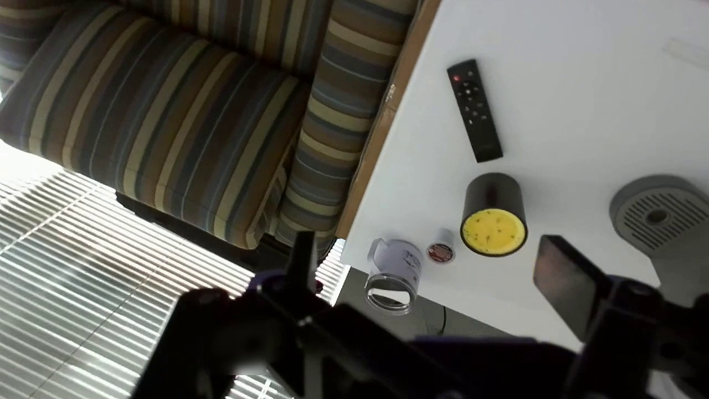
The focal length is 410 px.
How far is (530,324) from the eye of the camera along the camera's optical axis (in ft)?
2.601

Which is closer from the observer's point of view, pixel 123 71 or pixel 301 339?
pixel 301 339

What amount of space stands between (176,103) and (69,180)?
836 millimetres

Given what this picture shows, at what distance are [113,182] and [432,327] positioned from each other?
94.0 centimetres

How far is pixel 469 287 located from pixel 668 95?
1.441 feet

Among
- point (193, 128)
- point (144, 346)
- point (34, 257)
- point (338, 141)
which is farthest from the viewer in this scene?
point (34, 257)

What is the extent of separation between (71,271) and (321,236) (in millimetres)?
774

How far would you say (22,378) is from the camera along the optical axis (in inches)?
36.10

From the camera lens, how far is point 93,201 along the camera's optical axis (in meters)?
1.348

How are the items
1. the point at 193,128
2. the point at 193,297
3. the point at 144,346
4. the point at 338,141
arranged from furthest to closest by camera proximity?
the point at 144,346
the point at 193,128
the point at 338,141
the point at 193,297

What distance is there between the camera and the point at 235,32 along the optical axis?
0.909 m

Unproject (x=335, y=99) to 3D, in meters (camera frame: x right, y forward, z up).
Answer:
(-0.033, 0.712, 0.178)

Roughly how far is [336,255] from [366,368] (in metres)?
1.339

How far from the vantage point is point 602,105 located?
538 mm

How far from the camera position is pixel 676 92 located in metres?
0.506

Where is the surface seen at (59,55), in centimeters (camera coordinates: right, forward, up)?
(-62.5, 86.2, 30.8)

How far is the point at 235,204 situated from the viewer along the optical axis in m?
0.785

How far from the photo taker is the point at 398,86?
0.635 metres

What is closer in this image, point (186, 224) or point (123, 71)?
point (123, 71)

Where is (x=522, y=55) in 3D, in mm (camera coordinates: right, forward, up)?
(220, 533, 191)

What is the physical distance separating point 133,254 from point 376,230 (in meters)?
0.867

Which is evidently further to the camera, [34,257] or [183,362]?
[34,257]

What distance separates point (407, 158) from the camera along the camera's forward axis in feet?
2.181
